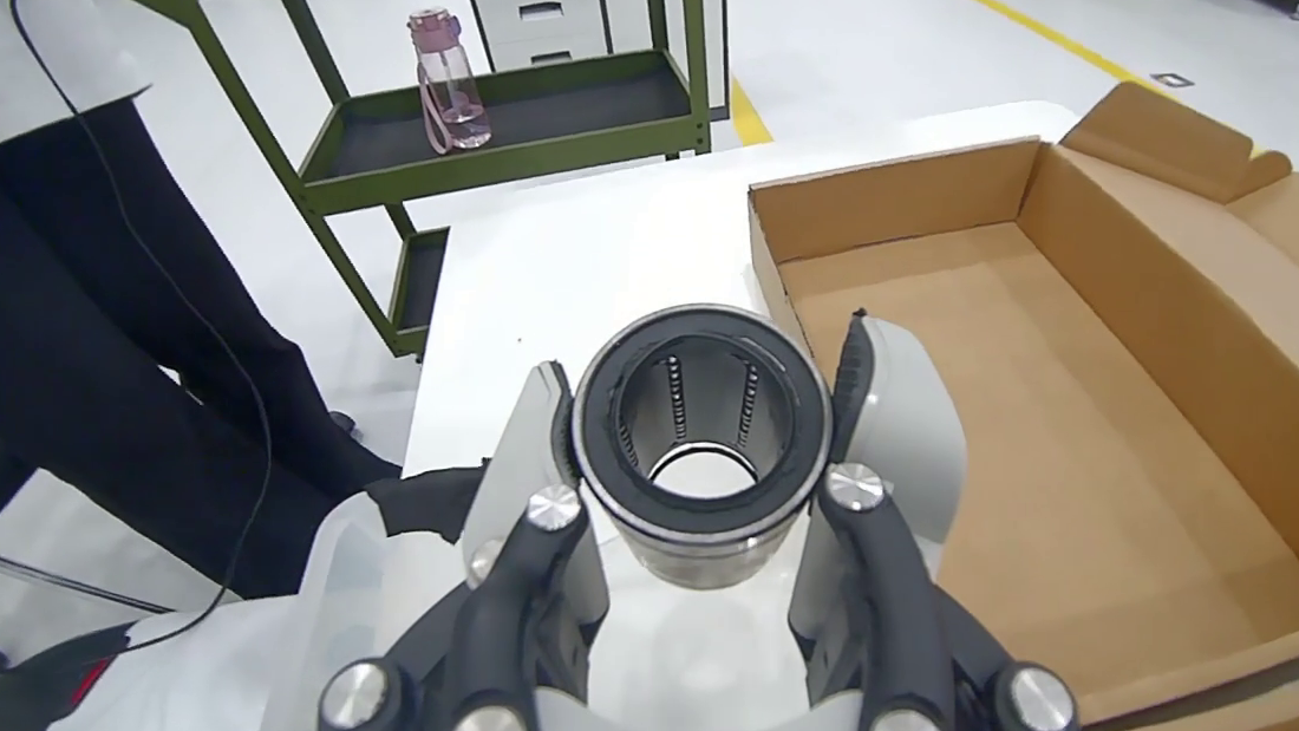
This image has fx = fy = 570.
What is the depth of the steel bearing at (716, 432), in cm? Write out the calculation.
Actual size: about 4.6 cm
Opposite edges: (605, 507), (812, 369)
Size in pixels = sqrt((812 - 605)^2 + (507 - 369)^2) = 249 px
Depth = focal length * actual size / size in pixels = 570 * 4.6 / 249 = 10.5 cm
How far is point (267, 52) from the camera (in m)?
2.666
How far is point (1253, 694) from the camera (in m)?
0.162
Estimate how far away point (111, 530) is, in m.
0.926
